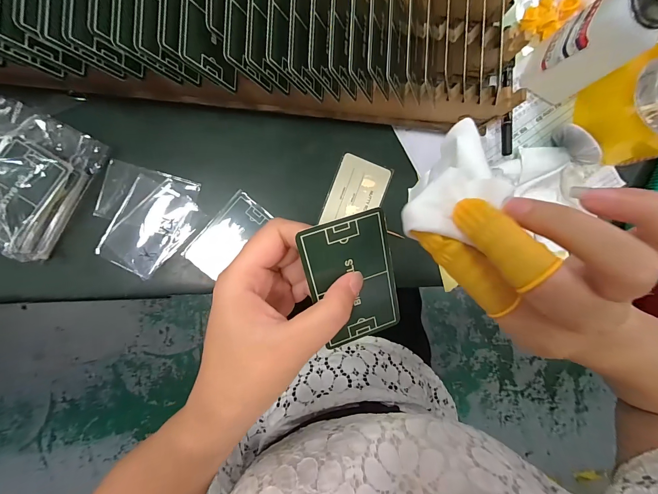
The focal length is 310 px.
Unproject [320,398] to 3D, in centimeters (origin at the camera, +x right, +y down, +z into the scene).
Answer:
(-1.1, 18.0, 36.3)

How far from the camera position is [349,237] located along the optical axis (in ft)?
0.58

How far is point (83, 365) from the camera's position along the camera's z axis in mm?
1019

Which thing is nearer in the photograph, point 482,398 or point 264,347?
point 264,347

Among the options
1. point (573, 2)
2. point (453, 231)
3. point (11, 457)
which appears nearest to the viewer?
point (453, 231)

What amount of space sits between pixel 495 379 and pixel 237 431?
1.22 m

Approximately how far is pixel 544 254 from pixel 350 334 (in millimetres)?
121

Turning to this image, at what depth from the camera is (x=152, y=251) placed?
0.30 m

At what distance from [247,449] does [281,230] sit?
0.32m

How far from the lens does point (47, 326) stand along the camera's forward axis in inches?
39.11

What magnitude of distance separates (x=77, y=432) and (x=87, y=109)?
46.53 inches

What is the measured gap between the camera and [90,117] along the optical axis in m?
0.30

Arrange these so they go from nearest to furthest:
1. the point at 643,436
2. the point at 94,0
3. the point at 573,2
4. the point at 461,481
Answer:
the point at 94,0, the point at 461,481, the point at 643,436, the point at 573,2

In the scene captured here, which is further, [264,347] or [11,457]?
[11,457]

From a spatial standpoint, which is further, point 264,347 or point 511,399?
point 511,399

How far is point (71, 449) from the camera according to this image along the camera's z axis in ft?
3.29

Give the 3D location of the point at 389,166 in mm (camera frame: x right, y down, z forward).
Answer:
(65, -86, 326)

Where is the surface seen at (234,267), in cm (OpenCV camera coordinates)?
(-5.2, 1.1, 16.8)

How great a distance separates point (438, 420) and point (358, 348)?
15.8 cm

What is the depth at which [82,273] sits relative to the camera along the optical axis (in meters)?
0.30

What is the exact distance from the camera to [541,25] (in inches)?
13.12

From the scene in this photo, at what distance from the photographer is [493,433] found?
1.13 meters

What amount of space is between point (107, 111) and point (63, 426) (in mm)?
1181
